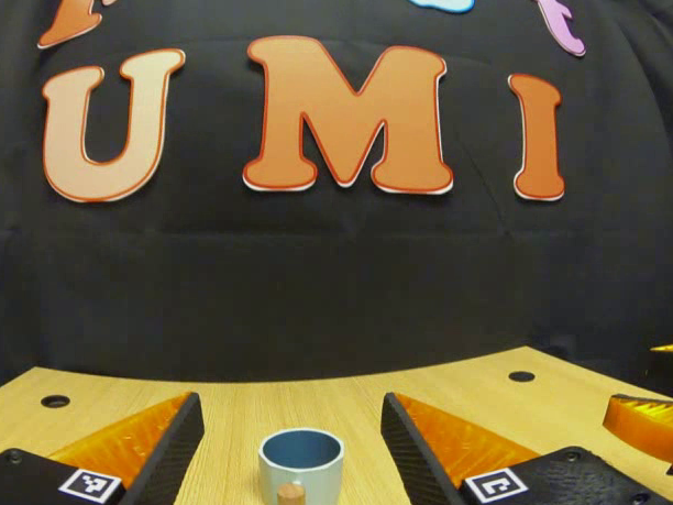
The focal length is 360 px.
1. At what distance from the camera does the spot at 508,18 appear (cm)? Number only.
57
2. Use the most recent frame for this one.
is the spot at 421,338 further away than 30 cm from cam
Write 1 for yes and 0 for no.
1
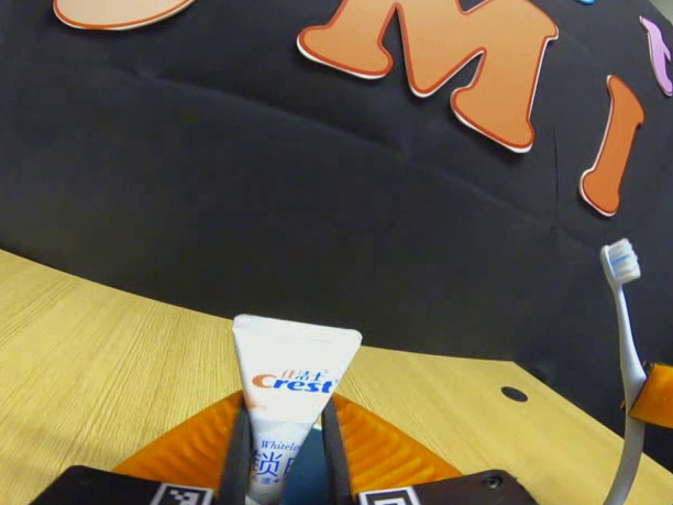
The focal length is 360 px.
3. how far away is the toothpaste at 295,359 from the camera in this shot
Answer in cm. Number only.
12
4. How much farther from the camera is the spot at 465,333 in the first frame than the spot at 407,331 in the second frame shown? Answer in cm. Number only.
9
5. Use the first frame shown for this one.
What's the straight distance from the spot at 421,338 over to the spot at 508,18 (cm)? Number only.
83
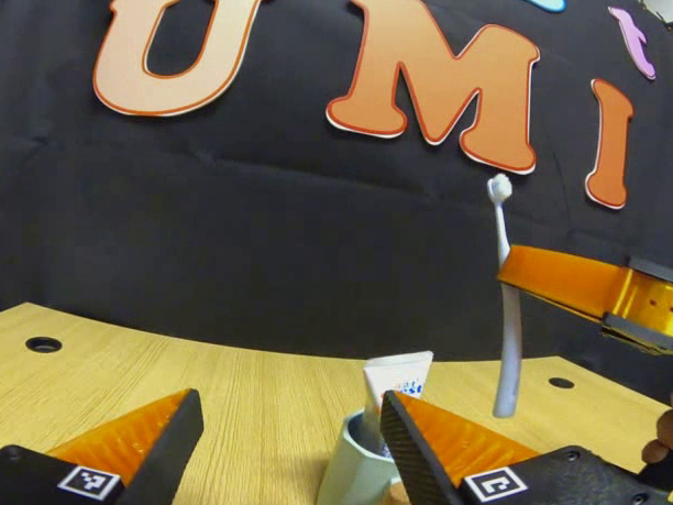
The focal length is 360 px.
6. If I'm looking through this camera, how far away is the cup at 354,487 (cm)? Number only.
21
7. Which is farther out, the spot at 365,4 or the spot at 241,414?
spot at 365,4
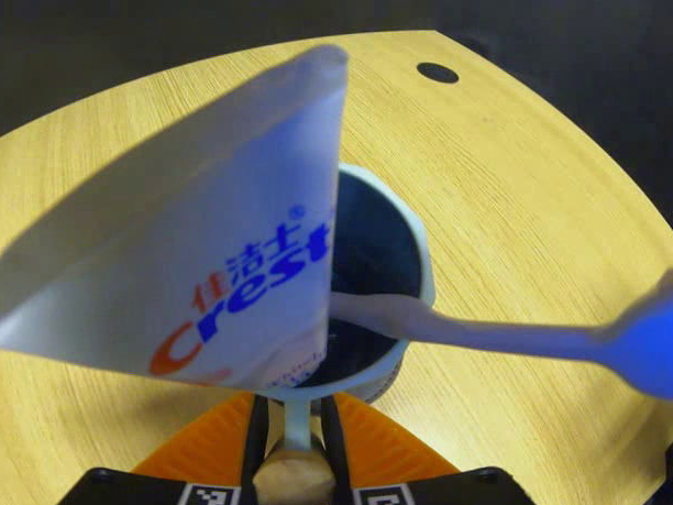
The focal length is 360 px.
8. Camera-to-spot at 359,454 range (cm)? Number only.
8
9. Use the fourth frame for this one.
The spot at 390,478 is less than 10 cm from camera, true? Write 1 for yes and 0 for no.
1
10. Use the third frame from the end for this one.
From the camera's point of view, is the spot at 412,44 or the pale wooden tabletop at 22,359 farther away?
spot at 412,44
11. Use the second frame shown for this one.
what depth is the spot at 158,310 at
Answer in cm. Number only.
44
